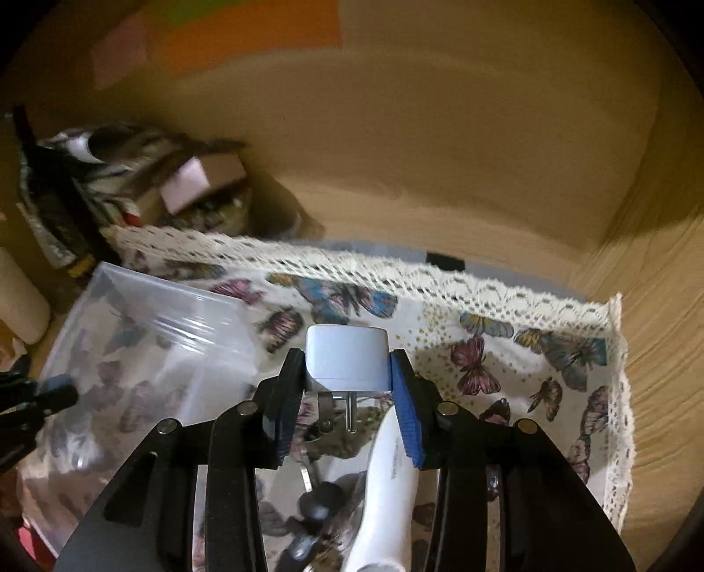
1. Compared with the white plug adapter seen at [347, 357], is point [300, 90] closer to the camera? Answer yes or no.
No.
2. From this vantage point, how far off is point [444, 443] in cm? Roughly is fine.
7
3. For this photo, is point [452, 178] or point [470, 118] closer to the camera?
point [470, 118]
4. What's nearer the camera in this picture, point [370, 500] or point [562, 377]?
point [370, 500]
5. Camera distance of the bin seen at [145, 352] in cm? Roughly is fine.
20
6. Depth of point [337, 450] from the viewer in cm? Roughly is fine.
16
